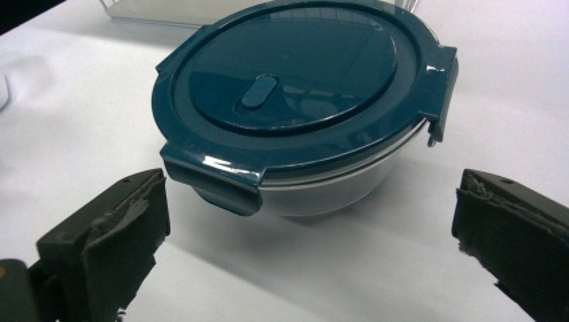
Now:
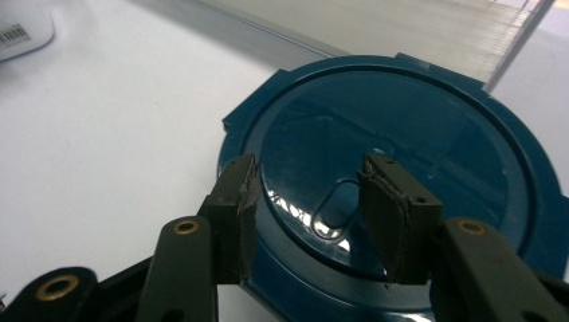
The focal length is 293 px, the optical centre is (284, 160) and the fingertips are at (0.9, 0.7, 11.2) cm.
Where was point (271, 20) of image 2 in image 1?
[207, 16]
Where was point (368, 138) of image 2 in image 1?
[276, 51]
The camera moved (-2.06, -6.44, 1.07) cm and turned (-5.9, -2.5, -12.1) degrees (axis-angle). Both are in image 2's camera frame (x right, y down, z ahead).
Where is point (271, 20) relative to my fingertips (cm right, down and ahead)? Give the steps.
Same point in image 1: (207, 16)
Lens distortion: small
Corrected for the turn = (207, 16) rotated by (5.9, 2.5, 12.1) degrees = (253, -35)
Parallax in y = -35 - 20 = -55 px
Pixels from centre = -35 - 160 = -195 px
Depth = (focal length · move down - pixels from centre · move ahead) / parallax = (293 · (-6.44) - (-195) · 1.07) / (-55) = (-1886.92 - (-208.65)) / (-55) = -1678.27 / (-55) = 30.5 cm
Right of the camera = (x - centre x) · depth / focal length = (271 - 284) · 30.5 / 293 = -1.4 cm
Down from the camera = (y - centre y) · depth / focal length = (20 - 160) · 30.5 / 293 = -14.6 cm
Offset = (right, down, depth) - fingertips = (-1.4, -14.6, 30.5) - (0.9, 0.7, 11.2) = (-2.3, -15.3, 19.3) cm
If I closed now, would that point be between the fingertips? no
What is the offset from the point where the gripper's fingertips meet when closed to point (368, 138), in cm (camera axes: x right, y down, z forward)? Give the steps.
Same point in image 1: (276, 51)
Lens distortion: small
Corrected for the turn = (276, 51) rotated by (5.9, 2.5, 12.1) degrees = (316, 17)
Parallax in y = 17 - 138 = -121 px
Pixels from centre = 17 - 160 = -143 px
Depth = (focal length · move down - pixels from centre · move ahead) / parallax = (293 · (-6.44) - (-143) · 1.07) / (-121) = (-1886.92 - (-153.01)) / (-121) = -1733.91 / (-121) = 14.3 cm
Right of the camera = (x - centre x) · depth / focal length = (368 - 284) · 14.3 / 293 = 4.1 cm
Down from the camera = (y - centre y) · depth / focal length = (138 - 160) · 14.3 / 293 = -1.1 cm
Offset = (right, down, depth) - fingertips = (4.1, -1.1, 14.3) - (0.9, 0.7, 11.2) = (3.2, -1.8, 3.1) cm
If I closed now, would that point be between the fingertips? no
